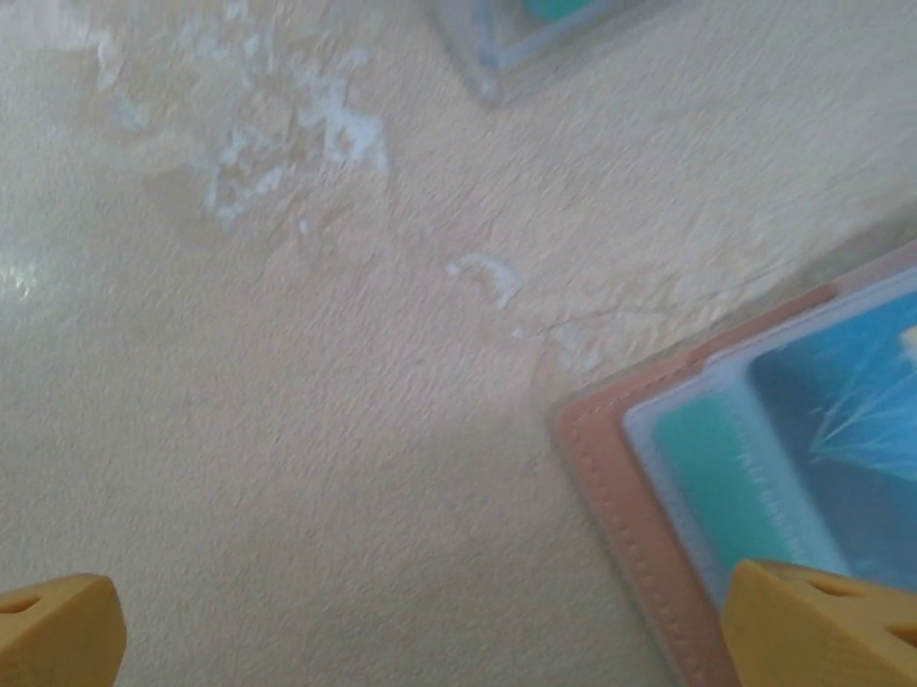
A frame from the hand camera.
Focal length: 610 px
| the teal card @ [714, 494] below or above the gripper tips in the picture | Above. |
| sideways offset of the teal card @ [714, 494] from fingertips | Right by 53 mm. |
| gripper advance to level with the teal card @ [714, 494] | 19 mm. |
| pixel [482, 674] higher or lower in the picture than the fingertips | Lower. |
